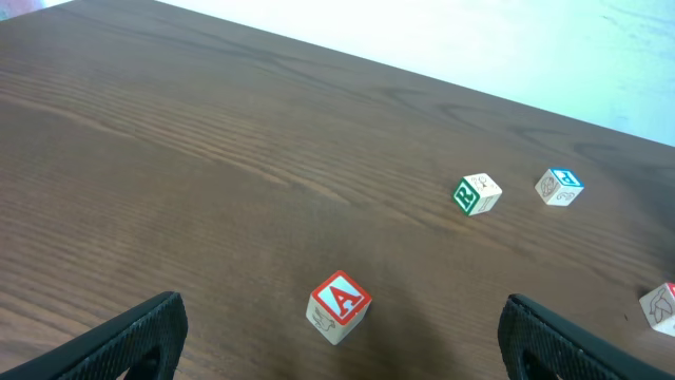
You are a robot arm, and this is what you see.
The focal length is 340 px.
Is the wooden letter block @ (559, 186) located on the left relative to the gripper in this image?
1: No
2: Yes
1
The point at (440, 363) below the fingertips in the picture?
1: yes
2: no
1
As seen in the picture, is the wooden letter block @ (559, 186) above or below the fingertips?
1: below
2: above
2
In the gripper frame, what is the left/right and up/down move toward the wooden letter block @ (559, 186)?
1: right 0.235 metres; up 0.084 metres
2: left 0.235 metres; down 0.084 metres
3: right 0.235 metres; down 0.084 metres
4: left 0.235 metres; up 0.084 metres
3
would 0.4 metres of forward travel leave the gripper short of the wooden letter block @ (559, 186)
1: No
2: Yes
1
